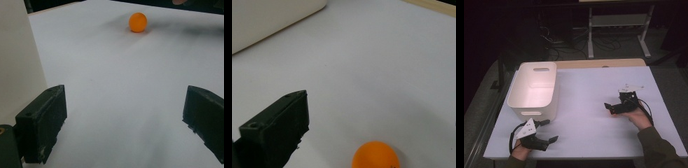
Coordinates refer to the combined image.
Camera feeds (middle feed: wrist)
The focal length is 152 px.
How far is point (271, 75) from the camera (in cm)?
21.5
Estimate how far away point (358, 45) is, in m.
0.244
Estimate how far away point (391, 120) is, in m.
0.168
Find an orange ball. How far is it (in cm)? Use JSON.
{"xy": [375, 155], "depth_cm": 11.6}
